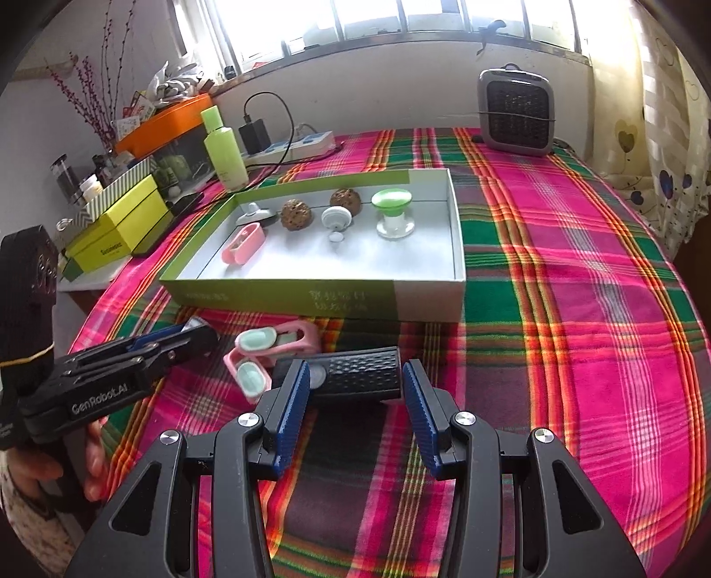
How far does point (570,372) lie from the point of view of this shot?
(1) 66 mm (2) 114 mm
2
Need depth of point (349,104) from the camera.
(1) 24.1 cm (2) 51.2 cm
2
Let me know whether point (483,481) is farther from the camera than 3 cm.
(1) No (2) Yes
2
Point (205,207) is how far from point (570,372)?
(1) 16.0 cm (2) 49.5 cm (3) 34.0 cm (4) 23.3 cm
2
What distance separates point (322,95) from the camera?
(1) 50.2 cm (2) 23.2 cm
1
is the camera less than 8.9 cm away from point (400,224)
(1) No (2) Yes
1
